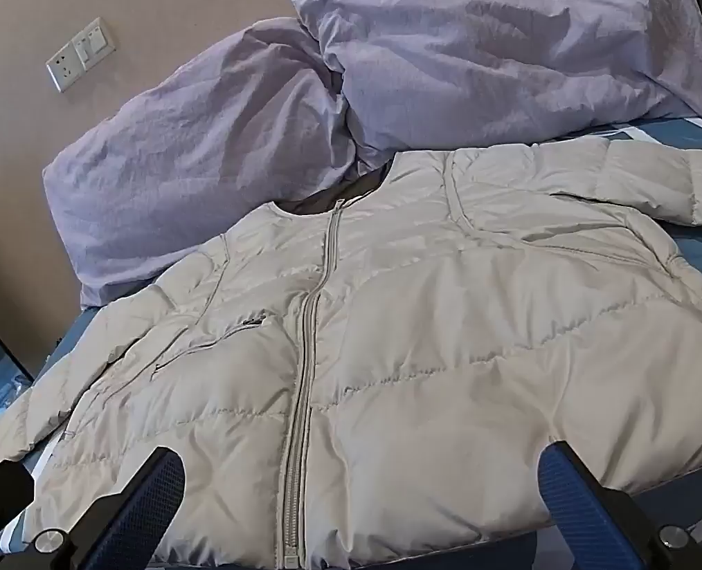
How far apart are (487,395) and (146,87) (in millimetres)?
821

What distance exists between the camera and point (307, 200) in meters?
0.615

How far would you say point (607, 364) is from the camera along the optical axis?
177mm

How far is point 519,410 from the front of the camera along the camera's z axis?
18.8 centimetres

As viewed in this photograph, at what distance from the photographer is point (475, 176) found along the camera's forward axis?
472 millimetres

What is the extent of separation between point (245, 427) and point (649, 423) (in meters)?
0.219

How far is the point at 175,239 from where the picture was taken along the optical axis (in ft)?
2.190

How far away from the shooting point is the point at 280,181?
0.633 m

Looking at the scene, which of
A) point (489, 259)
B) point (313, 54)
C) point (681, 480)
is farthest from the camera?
point (313, 54)

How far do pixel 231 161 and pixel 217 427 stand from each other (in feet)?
1.554

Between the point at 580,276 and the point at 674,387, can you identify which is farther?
the point at 580,276

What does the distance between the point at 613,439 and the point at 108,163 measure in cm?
78.4

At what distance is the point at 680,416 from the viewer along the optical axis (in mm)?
138

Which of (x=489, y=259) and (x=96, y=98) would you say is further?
(x=96, y=98)

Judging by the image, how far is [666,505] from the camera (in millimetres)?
140

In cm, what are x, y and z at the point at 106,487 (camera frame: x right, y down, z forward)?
(-18.8, 14.9, 25.7)

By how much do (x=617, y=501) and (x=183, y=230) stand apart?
691 millimetres

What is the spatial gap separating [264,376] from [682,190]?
378mm

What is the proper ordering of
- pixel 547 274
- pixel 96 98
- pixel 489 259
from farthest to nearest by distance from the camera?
1. pixel 96 98
2. pixel 489 259
3. pixel 547 274

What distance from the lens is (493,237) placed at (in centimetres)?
31.7

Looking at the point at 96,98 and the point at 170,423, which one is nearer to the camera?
the point at 170,423

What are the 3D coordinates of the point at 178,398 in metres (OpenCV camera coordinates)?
(-0.126, 0.080, 0.281)

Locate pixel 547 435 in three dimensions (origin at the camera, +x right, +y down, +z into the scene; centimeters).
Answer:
(9.1, 6.8, 17.1)
